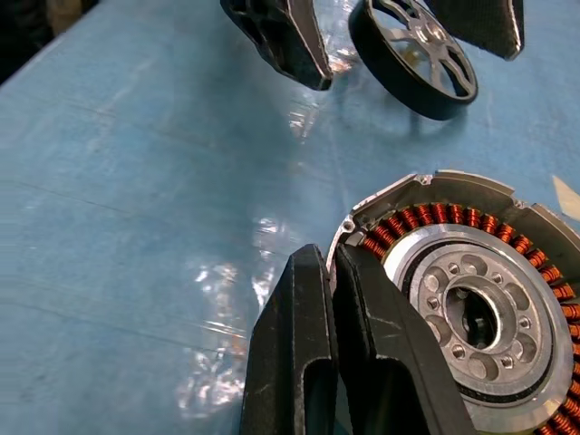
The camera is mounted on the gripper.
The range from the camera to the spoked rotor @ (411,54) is eighteen centimetres.
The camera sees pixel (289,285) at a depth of eight centimetres.
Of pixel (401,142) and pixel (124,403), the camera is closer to pixel (124,403).
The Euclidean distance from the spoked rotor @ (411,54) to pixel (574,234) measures twelve centimetres.
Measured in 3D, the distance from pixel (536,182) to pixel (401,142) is eight centimetres.
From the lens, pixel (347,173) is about sixteen centimetres away.
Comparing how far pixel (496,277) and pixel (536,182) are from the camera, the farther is pixel (536,182).
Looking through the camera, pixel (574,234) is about eleven centimetres away.
